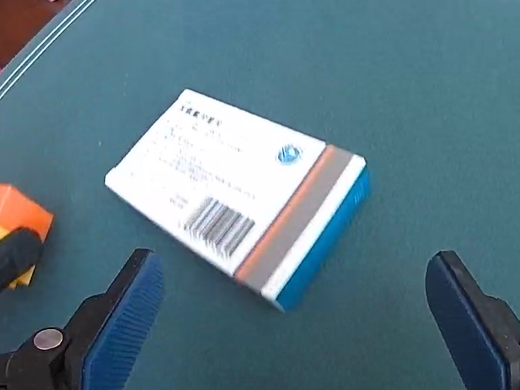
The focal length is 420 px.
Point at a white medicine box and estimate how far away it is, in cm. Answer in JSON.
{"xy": [238, 188], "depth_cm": 15.8}
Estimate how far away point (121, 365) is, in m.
0.08
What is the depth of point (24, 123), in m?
0.26
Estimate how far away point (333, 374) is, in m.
0.13
